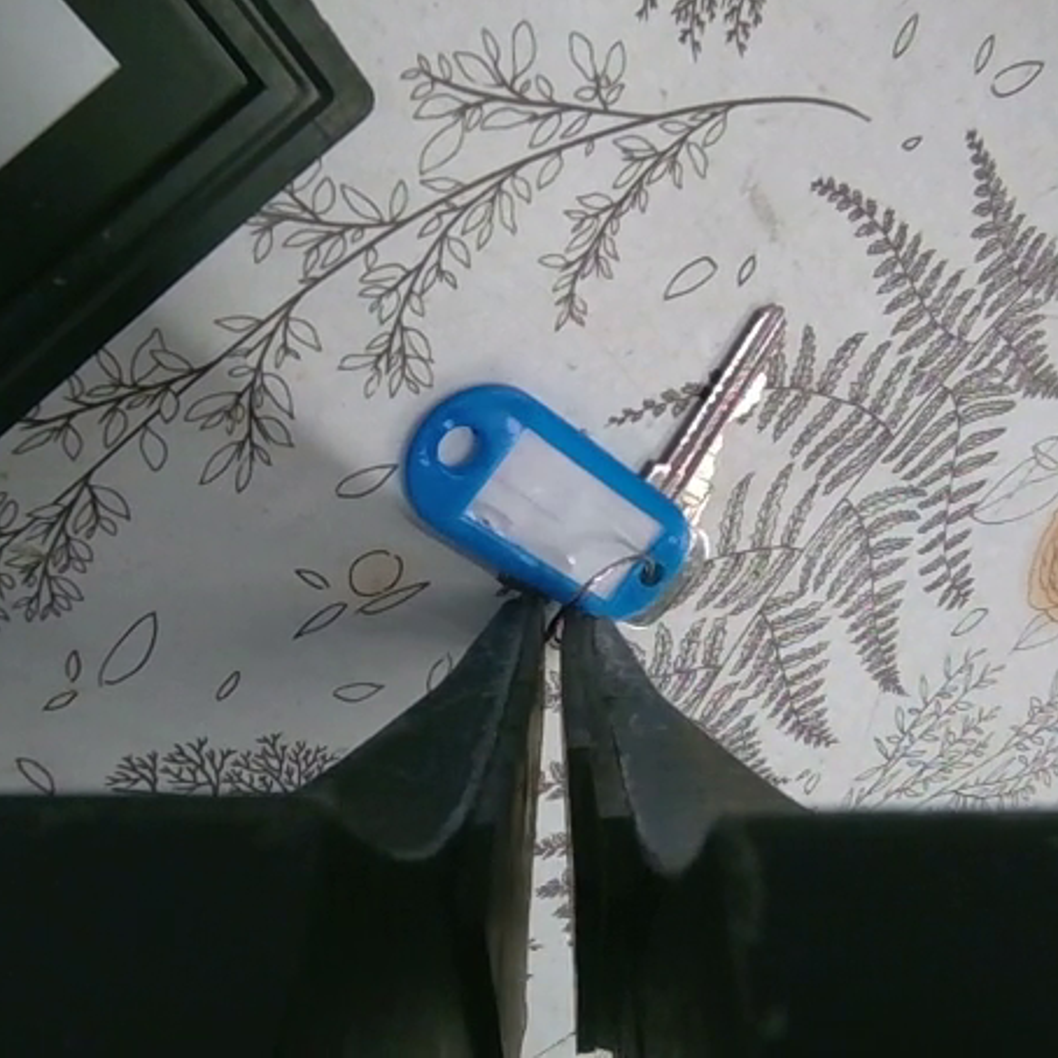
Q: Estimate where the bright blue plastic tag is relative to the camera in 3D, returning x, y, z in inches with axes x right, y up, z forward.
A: [-0.2, 0.0, 5.5]
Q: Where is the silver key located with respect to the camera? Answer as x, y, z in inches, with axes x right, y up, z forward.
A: [0.6, 0.2, 6.0]
